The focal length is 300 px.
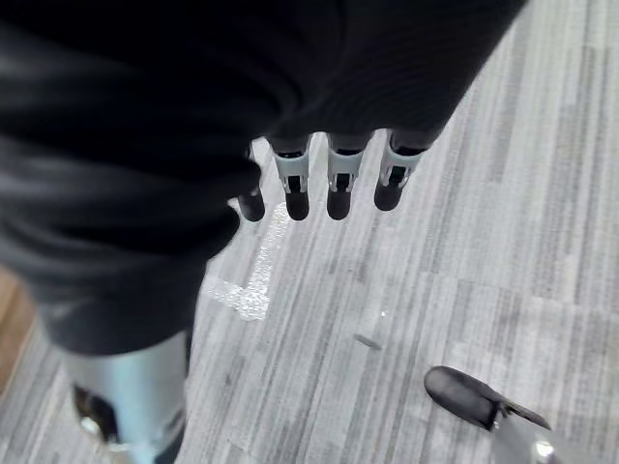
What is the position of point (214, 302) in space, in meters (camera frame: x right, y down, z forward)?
(-0.190, 0.130, 0.724)

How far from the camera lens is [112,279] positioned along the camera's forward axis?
8.4 centimetres

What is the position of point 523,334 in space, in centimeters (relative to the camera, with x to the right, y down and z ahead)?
(38.3, 14.6, 51.1)

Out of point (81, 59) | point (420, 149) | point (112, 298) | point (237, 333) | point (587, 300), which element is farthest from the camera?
point (237, 333)

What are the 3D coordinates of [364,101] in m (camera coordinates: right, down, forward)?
(0.020, -0.042, 0.088)

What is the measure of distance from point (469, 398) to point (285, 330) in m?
0.337

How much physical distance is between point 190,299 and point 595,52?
2.771 feet

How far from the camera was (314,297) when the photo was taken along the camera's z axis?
24.74 inches

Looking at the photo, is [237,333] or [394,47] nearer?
[394,47]

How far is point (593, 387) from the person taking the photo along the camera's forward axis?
1.527 ft

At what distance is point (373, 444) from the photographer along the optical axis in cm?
53.8

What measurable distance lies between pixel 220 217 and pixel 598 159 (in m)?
0.712

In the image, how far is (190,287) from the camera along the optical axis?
0.103 metres

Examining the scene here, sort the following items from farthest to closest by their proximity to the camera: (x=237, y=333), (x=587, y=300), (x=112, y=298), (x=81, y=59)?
(x=237, y=333)
(x=587, y=300)
(x=112, y=298)
(x=81, y=59)

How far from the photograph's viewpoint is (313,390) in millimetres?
591

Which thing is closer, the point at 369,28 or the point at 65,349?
the point at 369,28

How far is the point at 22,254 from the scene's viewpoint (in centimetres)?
7.0

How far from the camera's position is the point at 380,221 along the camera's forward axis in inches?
23.74

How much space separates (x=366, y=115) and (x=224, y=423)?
71.5 centimetres

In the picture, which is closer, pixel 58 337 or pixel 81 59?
pixel 81 59

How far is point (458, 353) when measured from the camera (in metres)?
0.534

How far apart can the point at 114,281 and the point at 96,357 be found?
3.9cm

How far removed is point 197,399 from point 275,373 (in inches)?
8.16
